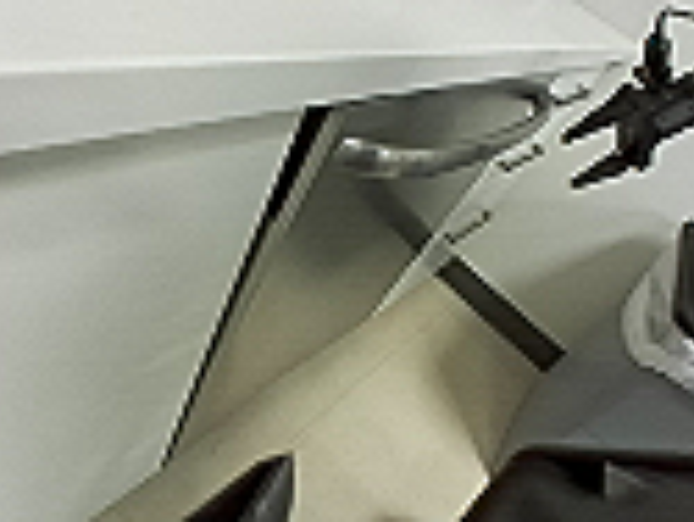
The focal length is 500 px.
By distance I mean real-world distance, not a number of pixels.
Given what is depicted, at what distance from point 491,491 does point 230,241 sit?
30.3 cm

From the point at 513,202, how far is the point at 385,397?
0.687 m

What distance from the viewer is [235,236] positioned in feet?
1.540

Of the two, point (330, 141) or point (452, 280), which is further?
point (452, 280)

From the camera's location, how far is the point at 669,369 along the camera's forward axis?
32.46 inches

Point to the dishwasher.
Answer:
[358, 280]

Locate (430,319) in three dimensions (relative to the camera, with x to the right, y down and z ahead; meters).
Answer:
(0.262, 0.183, 1.565)

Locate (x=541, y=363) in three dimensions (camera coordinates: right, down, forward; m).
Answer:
(0.629, 0.333, 1.604)

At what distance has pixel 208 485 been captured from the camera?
969 millimetres

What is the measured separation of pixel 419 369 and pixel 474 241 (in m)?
0.469

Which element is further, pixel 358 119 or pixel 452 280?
pixel 452 280

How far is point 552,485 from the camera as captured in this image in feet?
1.064

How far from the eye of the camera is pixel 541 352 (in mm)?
1592

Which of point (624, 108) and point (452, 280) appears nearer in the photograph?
point (624, 108)

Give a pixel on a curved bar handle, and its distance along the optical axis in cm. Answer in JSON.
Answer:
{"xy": [402, 163], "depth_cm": 48.8}

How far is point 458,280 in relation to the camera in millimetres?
1676

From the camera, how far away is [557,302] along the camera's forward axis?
1525mm

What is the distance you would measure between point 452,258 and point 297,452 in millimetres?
849

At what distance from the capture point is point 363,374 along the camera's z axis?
1307 mm
